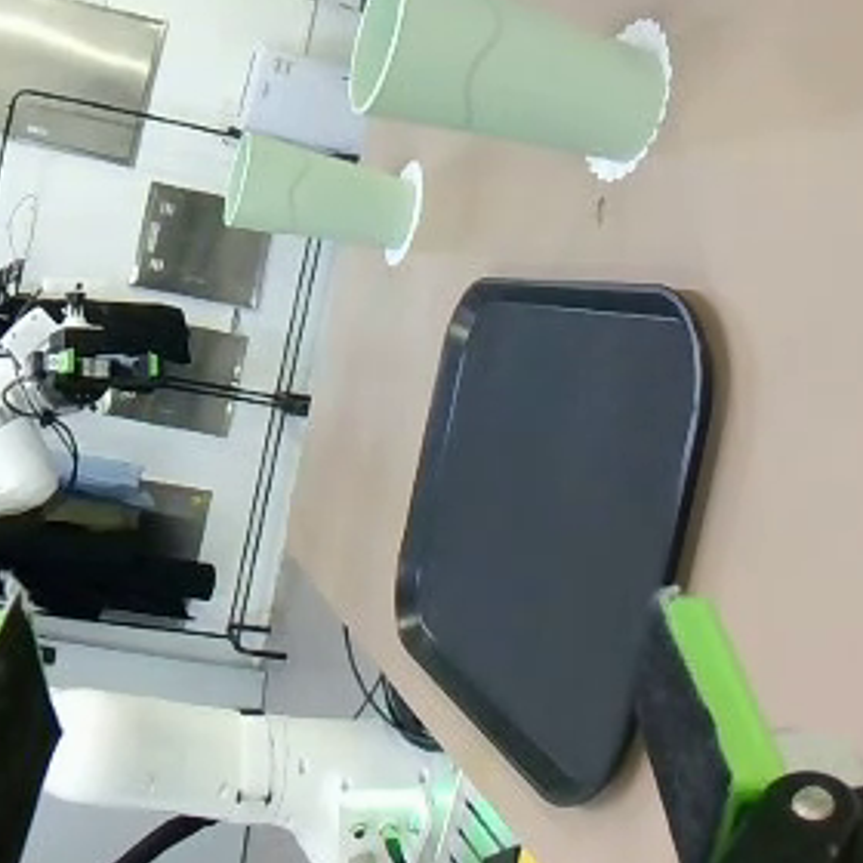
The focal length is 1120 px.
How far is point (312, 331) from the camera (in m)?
4.365
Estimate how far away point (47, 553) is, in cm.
411.4
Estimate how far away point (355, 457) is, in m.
1.014
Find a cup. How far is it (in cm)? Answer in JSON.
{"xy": [454, 53], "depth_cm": 56.6}
